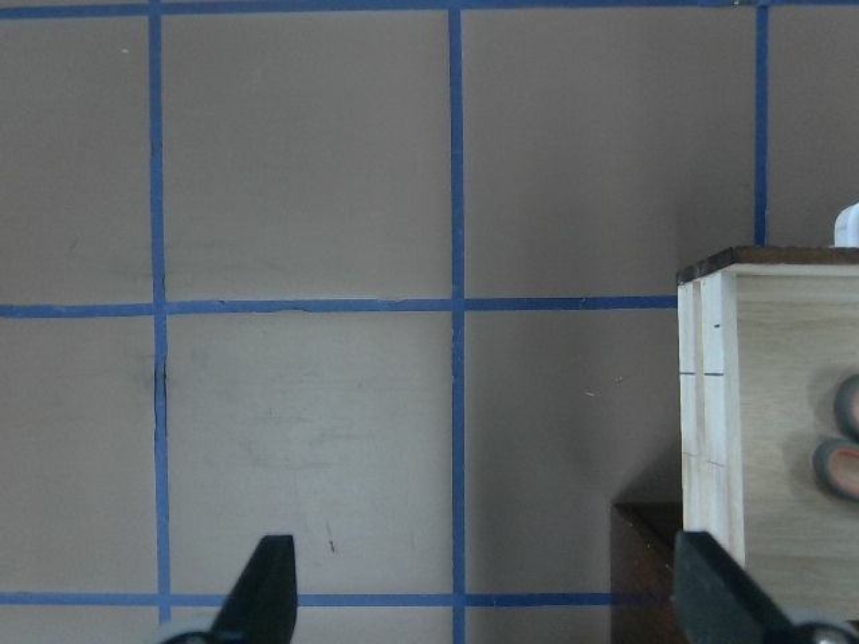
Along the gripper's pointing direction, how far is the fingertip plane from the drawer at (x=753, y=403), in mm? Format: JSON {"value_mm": 220}
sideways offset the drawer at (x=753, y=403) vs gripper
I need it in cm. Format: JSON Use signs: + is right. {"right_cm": 18.5}
